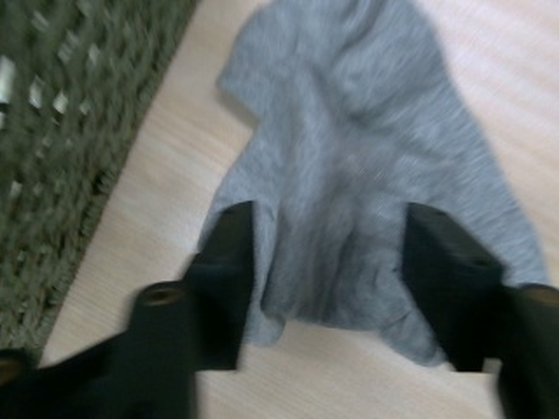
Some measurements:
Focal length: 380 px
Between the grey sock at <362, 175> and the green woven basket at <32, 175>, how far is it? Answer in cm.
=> They're about 9.9cm apart.
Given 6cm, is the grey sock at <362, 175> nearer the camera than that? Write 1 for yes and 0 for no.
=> 0
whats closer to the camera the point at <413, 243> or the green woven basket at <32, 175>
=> The point at <413, 243> is in front.
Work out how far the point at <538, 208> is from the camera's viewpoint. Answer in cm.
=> 13.5cm or so.
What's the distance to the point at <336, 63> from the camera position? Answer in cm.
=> It's about 11.7cm away.
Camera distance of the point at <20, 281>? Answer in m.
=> About 0.132m from the camera.
